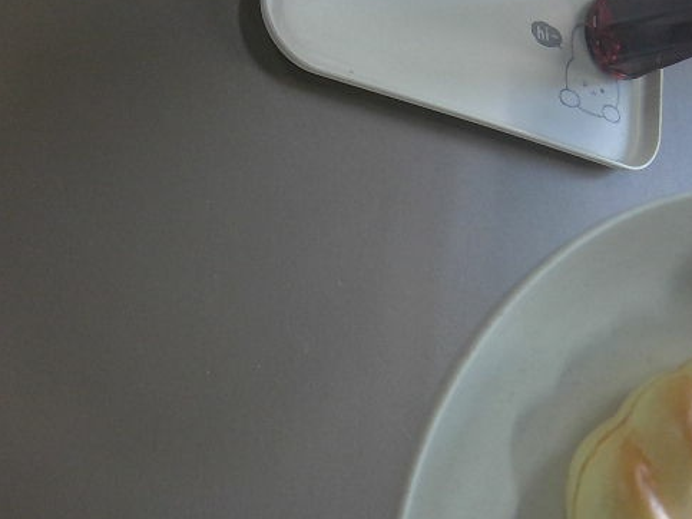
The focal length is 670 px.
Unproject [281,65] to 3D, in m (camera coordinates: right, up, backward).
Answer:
(-0.034, 0.102, -0.350)

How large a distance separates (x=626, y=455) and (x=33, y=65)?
27.6cm

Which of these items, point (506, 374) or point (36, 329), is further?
point (36, 329)

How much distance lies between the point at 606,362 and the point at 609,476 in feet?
0.106

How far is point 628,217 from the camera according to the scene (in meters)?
0.184

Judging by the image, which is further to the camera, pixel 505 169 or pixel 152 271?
pixel 505 169

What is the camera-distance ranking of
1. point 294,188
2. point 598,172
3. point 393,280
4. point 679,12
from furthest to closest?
point 598,172 > point 679,12 > point 393,280 > point 294,188

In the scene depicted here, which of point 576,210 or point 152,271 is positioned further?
point 576,210

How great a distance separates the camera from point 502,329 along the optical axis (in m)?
0.172

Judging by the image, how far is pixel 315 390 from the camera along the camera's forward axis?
0.347m

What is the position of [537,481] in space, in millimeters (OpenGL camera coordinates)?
(53, -61, -184)

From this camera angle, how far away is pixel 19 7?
29.0 centimetres

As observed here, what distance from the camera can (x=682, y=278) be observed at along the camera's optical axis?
0.196 metres

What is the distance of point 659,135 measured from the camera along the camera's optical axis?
480 mm

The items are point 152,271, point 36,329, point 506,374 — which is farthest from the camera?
point 152,271

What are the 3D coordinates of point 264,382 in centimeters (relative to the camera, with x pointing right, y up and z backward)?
(-4.1, -6.1, -33.3)

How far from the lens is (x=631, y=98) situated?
19.08 inches

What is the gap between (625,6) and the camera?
44.1cm

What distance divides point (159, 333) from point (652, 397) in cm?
21.1

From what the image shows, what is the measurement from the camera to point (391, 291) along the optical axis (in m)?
0.374

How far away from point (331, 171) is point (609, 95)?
23.5 cm

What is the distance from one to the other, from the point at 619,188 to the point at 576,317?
1.069 ft

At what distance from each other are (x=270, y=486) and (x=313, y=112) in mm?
194
